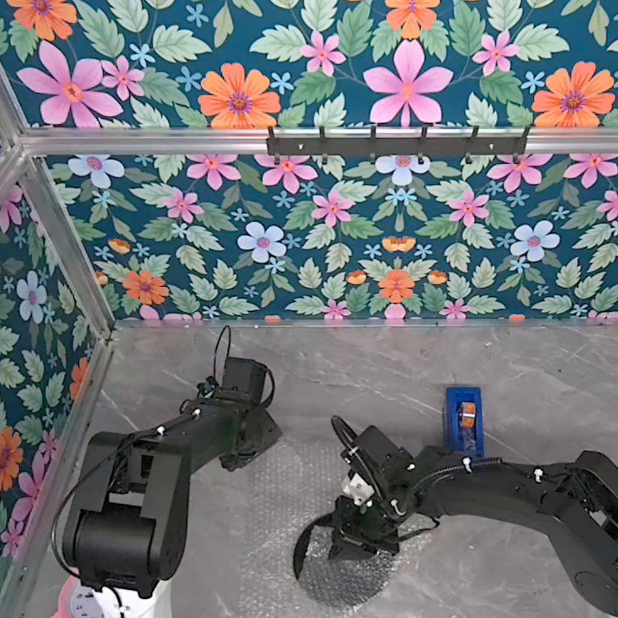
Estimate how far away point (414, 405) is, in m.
1.107
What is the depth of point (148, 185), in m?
1.026
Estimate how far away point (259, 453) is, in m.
0.948
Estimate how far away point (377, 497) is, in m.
0.819
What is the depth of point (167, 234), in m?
1.102
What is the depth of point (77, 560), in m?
0.540
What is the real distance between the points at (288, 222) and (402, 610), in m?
0.675
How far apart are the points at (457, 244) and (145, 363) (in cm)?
63.5
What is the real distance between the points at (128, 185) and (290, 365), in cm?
41.7
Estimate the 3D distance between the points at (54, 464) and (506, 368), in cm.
84.4
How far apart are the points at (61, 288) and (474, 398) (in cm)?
77.8
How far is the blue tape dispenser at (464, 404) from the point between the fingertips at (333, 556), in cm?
32.5
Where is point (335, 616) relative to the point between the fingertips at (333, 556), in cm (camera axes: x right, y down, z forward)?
0.6, 6.0, -7.8
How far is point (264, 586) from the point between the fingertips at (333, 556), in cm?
11.0
